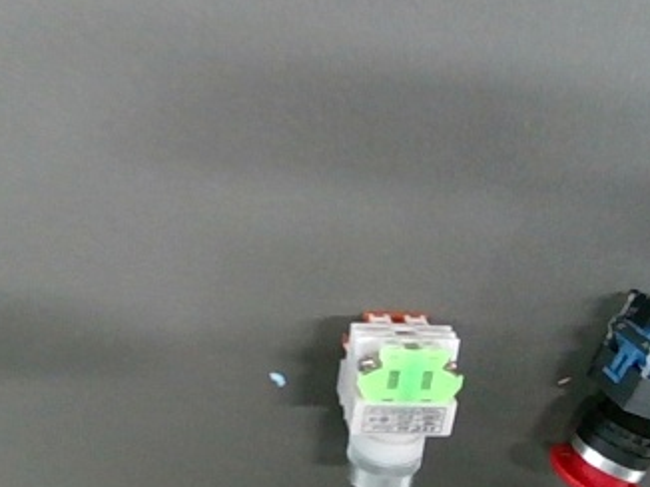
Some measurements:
- Calculate the distance from pixel <94, 130> to pixel <537, 480>. Report lengths in cm.
- 22.5 cm
- Calculate the distance from pixel <519, 342> to pixel <144, 228>. Report lengths in cm.
- 14.6 cm
- Calculate the distance from pixel <162, 432> to pixel <577, 40>. Report lengths in cm.
- 20.0 cm
